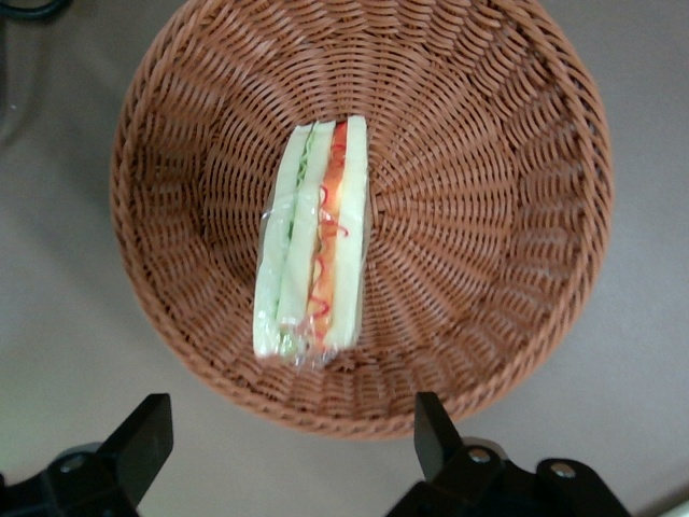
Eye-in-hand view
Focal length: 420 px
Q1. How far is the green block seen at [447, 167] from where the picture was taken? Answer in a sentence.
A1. I can't spot any green block.

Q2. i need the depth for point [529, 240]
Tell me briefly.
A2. About 267 millimetres from the camera.

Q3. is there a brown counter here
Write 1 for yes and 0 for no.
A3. 0

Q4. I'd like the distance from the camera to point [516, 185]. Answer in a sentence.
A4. The camera is 271 millimetres from point [516, 185].

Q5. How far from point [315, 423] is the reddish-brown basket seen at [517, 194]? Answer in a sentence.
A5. My estimate is 199 millimetres.

